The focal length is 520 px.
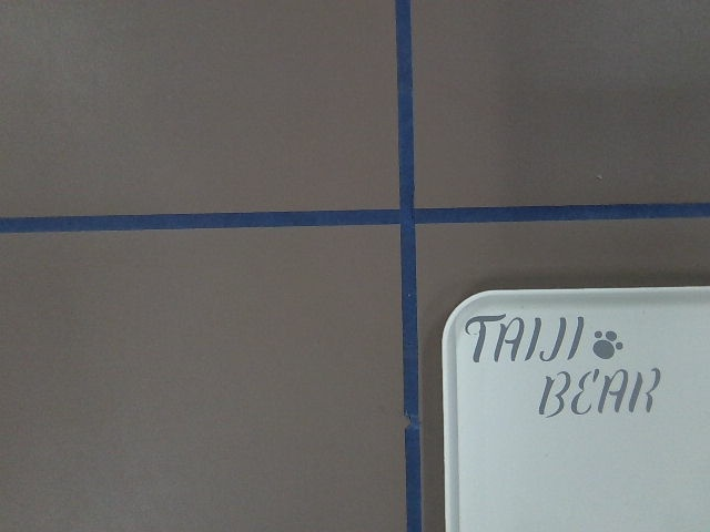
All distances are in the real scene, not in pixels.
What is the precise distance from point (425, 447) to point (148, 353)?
19.6 cm

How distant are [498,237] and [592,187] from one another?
0.232 feet

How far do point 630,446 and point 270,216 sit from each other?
0.932 feet

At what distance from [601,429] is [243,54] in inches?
13.52

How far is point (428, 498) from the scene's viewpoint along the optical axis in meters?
0.346

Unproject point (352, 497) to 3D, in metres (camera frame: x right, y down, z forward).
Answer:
(-0.002, 0.153, 0.346)

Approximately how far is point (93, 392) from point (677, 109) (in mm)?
433

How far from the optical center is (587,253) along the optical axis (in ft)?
1.125

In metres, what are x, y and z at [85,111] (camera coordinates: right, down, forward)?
(-0.179, -0.105, 0.341)

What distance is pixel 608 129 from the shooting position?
0.342 meters

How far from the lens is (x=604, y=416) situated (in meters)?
0.342

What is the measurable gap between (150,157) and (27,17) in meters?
0.125

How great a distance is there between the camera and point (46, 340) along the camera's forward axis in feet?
1.131

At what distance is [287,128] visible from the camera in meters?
0.341

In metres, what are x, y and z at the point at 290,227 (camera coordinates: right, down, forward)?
(-0.044, -0.027, 0.343)

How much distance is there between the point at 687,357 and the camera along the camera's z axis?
0.342 m

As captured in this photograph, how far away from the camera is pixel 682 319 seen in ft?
1.120

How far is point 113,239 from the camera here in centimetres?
34.3
